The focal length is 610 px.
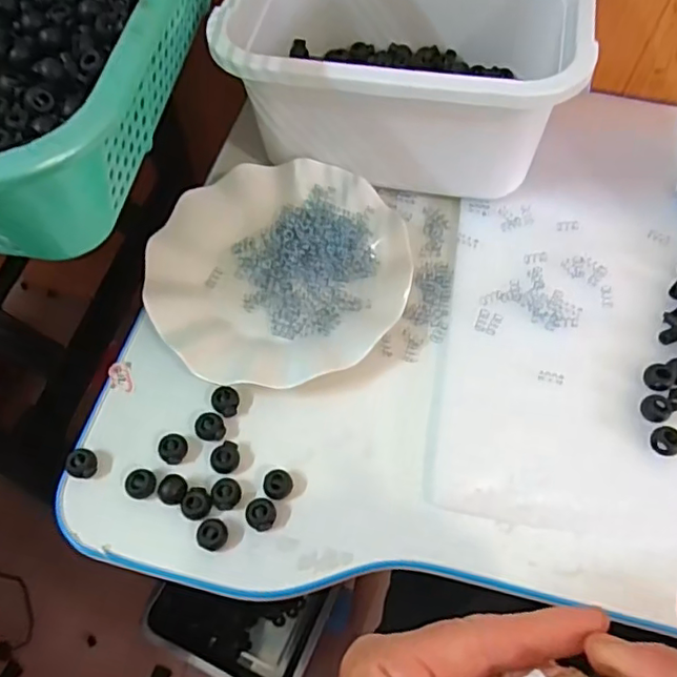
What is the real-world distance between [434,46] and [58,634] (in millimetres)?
957

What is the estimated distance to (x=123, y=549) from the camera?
0.363 m

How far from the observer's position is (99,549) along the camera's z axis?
1.184 feet

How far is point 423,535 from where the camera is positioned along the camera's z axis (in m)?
0.365

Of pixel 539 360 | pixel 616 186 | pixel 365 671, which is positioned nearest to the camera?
pixel 365 671

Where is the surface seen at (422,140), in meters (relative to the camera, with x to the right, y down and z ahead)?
(0.059, -0.140, 0.430)

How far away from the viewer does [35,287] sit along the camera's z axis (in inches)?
47.84

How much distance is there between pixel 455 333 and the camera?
423 mm

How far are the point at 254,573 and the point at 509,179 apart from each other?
0.335 meters

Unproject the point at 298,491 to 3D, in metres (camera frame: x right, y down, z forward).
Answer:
(-0.025, 0.095, 0.376)

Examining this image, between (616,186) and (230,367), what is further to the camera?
(616,186)

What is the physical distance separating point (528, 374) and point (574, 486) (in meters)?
0.076

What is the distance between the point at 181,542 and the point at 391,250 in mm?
238

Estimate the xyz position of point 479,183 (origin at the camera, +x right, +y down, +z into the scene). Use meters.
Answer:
(0.108, -0.118, 0.464)

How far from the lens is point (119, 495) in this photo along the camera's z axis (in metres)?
0.375

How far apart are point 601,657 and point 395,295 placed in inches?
10.16

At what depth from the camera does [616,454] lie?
37.7 cm

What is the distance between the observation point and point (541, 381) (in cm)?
40.1

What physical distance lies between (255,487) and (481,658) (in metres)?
0.190

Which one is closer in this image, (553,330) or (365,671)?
(365,671)

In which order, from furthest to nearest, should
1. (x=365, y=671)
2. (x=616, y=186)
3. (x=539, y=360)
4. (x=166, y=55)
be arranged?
(x=616, y=186) → (x=539, y=360) → (x=166, y=55) → (x=365, y=671)

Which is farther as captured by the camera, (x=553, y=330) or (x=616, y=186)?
(x=616, y=186)

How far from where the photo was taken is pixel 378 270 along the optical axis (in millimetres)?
434
